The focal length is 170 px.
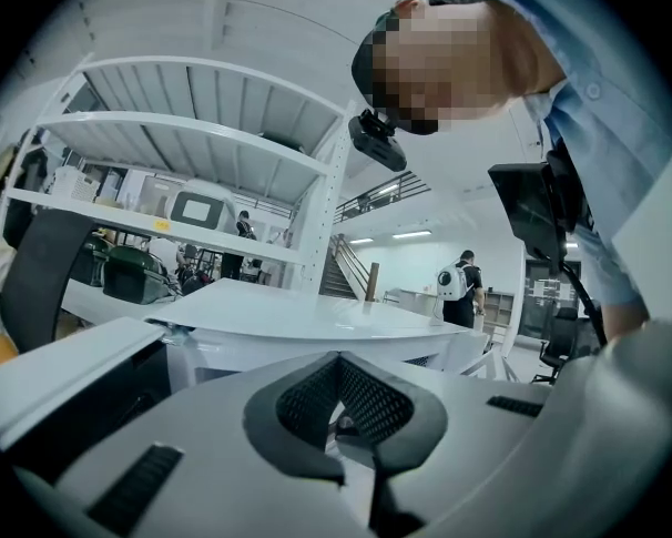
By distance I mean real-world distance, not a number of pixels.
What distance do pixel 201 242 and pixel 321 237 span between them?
1.485 ft

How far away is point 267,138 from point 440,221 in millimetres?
4102

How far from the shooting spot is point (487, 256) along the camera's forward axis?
9.091 ft

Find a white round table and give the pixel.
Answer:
(305, 315)

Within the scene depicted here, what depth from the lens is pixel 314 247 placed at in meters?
0.68

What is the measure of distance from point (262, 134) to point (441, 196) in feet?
8.86

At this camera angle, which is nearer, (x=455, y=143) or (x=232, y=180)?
(x=232, y=180)

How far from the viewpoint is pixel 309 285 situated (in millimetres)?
674

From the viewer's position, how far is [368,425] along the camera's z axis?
0.07 m

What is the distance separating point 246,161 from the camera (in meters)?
0.70

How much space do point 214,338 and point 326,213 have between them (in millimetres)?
675

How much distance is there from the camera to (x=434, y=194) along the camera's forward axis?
2707mm

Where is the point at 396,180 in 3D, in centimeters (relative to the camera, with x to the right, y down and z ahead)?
(162.9, -241.1, 408.6)

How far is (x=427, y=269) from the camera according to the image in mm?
3812

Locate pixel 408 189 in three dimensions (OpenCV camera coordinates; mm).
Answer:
(1794, -1988, 3735)

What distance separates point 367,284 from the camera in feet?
13.49

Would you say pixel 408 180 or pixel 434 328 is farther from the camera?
pixel 408 180

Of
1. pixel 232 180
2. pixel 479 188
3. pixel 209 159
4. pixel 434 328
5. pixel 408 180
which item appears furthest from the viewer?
pixel 408 180
